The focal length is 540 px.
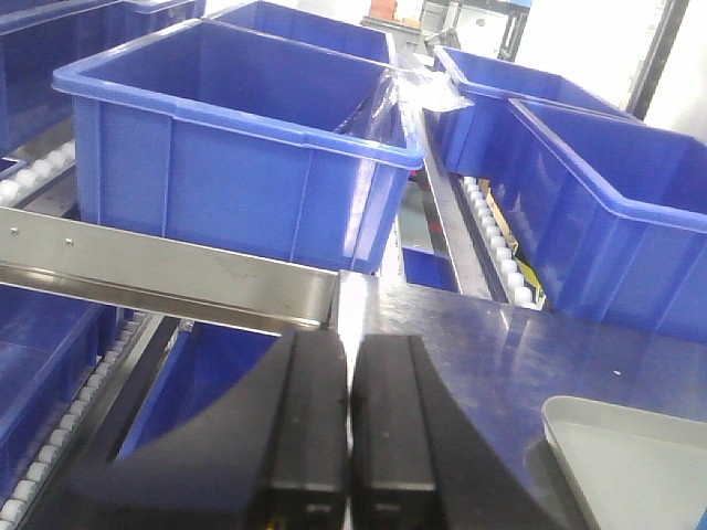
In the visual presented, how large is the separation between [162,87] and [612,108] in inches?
32.21

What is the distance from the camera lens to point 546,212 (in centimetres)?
70.8

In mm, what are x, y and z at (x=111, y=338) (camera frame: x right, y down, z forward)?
(-503, 214, 1209)

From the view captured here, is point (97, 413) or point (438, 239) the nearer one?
point (438, 239)

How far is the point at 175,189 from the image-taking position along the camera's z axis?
553 millimetres

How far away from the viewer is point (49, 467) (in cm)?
96.0

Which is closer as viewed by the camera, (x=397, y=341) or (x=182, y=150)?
(x=397, y=341)

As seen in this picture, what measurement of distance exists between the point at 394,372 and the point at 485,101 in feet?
3.042

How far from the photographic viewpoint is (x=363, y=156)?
20.65 inches

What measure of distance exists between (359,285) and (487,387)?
165 mm

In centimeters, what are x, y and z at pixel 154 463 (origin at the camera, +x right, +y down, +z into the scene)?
(-2.3, 2.7, 6.7)

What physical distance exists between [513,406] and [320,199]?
0.264 metres

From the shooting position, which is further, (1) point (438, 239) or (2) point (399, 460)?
(1) point (438, 239)

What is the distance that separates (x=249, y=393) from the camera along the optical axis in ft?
0.296

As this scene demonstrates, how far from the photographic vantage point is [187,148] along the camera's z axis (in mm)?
531

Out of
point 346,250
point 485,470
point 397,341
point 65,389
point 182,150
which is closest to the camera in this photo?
point 485,470

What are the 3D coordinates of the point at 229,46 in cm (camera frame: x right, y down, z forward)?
(-18.5, -32.0, 91.2)

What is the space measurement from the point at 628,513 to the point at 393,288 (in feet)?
0.917

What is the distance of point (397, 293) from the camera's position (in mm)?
544

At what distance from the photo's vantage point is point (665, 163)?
0.972 m

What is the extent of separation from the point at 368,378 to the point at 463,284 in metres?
0.536

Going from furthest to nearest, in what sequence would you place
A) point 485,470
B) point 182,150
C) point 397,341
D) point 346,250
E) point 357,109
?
point 357,109
point 346,250
point 182,150
point 397,341
point 485,470

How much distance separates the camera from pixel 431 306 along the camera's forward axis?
21.06 inches
